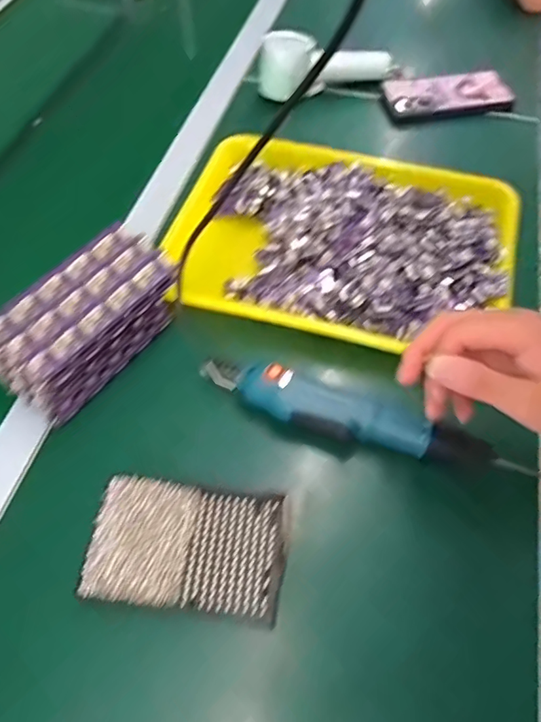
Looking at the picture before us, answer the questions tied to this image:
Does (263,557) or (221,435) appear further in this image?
(221,435)

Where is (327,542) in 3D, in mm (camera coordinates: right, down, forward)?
(57, 181, 519)

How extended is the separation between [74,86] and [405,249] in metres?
0.771

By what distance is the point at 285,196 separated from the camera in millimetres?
550

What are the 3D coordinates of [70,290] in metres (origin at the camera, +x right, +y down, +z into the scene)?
(-0.166, -0.058, 0.433)

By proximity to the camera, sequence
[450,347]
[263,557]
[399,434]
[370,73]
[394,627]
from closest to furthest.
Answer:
1. [450,347]
2. [263,557]
3. [399,434]
4. [394,627]
5. [370,73]

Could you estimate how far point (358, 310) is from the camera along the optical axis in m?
0.474

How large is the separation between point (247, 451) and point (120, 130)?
727 mm

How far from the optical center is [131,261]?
0.448 metres

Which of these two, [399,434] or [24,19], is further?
[24,19]

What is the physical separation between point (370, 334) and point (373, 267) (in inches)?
2.99

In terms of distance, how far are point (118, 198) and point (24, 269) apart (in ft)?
0.758

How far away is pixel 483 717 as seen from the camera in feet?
1.438

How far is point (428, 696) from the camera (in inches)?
17.98

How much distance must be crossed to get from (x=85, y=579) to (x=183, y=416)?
0.208m

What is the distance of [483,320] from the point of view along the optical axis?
1.102ft

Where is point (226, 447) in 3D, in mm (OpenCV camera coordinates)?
(-46, 90, 548)

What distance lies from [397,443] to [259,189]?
307 mm

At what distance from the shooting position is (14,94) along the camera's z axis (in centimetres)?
94.8

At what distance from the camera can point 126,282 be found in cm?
43.5

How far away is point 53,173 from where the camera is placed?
1001 mm

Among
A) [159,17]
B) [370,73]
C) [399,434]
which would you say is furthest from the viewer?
[159,17]
